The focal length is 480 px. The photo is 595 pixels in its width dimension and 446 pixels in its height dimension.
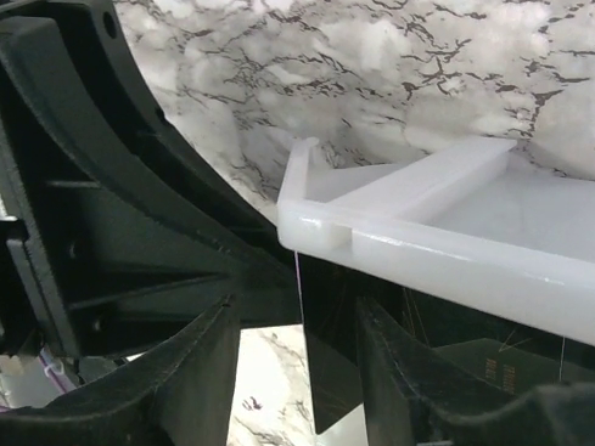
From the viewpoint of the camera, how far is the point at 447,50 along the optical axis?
0.144m

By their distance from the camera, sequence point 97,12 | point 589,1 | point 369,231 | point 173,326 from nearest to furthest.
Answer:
point 369,231, point 589,1, point 97,12, point 173,326

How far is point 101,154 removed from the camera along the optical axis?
4.89 inches

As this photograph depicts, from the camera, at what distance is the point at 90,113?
126 millimetres

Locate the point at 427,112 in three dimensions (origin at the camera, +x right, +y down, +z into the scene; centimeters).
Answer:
(4.3, -3.6, 15.5)

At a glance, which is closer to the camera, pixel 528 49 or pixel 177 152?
pixel 528 49

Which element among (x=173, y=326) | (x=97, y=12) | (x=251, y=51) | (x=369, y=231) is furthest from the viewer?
(x=251, y=51)

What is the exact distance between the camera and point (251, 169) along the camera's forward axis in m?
0.225

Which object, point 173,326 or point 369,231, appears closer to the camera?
point 369,231

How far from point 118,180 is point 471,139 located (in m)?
0.104

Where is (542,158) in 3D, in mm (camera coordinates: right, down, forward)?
(71, -19, 136)

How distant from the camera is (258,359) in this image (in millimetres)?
277

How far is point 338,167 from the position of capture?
0.188 m

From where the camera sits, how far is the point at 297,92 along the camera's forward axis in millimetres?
190

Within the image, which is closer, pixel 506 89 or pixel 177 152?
pixel 506 89

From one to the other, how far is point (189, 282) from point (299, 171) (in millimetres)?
52

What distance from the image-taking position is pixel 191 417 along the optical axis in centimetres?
8.7

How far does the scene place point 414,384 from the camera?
77mm

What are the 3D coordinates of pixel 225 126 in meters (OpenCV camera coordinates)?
(-0.033, -0.045, 0.227)

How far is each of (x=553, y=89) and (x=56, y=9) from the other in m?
0.139

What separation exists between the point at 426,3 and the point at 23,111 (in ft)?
0.377

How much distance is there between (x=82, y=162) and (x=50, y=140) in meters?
0.014

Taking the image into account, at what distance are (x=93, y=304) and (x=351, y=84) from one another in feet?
0.371
